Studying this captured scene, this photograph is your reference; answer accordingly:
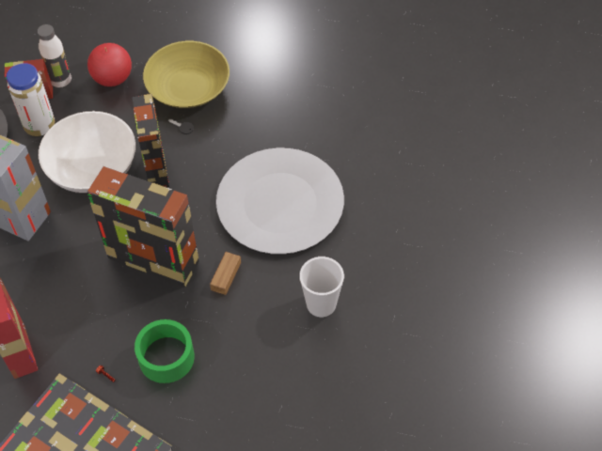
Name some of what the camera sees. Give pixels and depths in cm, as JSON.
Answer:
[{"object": "plate", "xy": [279, 200], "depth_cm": 190.8}]

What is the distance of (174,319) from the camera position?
1782 millimetres

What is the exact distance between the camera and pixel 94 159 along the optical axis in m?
1.963

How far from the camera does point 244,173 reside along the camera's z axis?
76.10 inches

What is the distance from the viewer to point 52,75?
2037 mm

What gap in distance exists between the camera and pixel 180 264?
5.750 feet

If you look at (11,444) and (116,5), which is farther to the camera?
(116,5)

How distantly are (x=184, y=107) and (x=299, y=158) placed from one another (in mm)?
244

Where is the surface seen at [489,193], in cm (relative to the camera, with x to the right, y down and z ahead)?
(34.7, -6.0, 191.7)

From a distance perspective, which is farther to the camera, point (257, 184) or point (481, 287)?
point (257, 184)

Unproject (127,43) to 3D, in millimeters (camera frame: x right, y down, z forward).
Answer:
(-354, -371, 2126)

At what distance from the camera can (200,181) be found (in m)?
1.938

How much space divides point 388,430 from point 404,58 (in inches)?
31.22

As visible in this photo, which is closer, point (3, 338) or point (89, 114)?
point (3, 338)

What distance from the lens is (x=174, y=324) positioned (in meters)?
1.723

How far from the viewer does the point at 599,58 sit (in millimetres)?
2091

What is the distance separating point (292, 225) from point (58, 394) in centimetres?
50.3

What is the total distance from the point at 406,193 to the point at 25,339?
2.371ft
